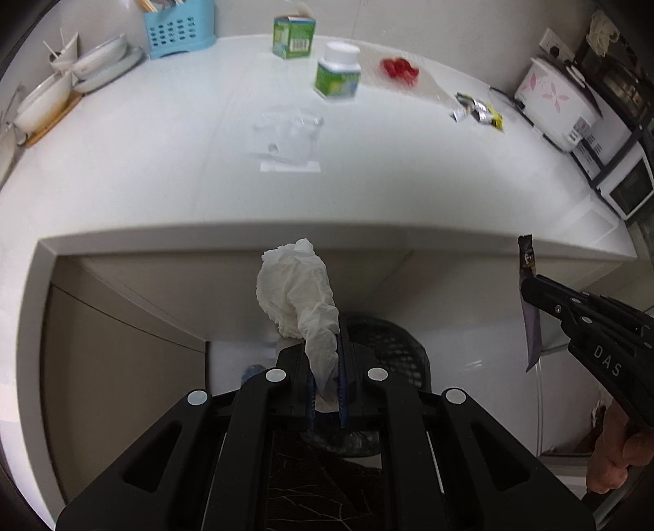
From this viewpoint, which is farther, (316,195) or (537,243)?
(537,243)

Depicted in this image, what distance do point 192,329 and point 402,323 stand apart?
22.50 inches

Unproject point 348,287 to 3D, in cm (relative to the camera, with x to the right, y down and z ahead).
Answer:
(3.4, 2.6, 35.7)

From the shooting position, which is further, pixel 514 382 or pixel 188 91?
pixel 514 382

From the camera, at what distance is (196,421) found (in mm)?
56

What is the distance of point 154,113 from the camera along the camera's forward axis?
21.0 centimetres

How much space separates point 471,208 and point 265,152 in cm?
19.2

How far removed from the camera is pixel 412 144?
0.229m

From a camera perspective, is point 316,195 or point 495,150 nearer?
point 316,195

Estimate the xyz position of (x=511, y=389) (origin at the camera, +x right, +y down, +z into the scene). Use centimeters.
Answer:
(96.6, 62.3, 92.4)

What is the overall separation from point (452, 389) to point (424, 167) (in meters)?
0.208

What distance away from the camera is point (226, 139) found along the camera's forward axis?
19.5 cm

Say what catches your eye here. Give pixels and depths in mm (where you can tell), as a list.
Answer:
- clear plastic bag [288, 137]
- black mesh trash bin [393, 347]
- crumpled white tissue [296, 286]: 111 mm

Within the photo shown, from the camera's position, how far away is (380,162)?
0.207 meters

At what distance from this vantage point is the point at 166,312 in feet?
1.426

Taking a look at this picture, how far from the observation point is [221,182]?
17.5cm

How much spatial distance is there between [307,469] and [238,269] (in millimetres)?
439

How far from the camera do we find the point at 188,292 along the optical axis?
0.338 metres
